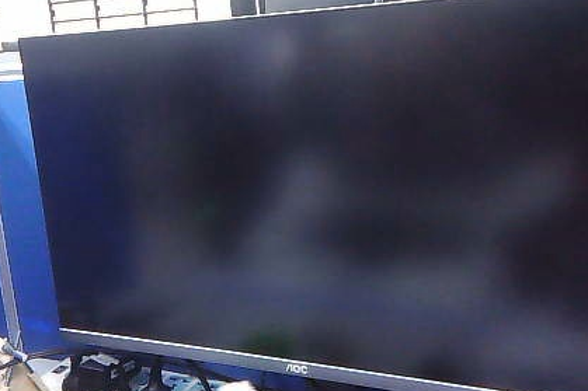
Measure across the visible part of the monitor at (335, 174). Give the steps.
Physical span ≈ 34.7 cm
Opposite edges: (332, 364), (339, 10)
Span in the image = √((339 - 332)² + (364 - 10)²) = 354 px
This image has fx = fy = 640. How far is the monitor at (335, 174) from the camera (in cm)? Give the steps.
Distance = focal length × physical span / span in the image = 640 × 34.7 / 354 = 62.7 cm
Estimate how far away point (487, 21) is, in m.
0.52
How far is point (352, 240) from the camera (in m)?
0.61
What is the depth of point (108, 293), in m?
0.74
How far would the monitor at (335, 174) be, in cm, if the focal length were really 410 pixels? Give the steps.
Distance = focal length × physical span / span in the image = 410 × 34.7 / 354 = 40.2 cm
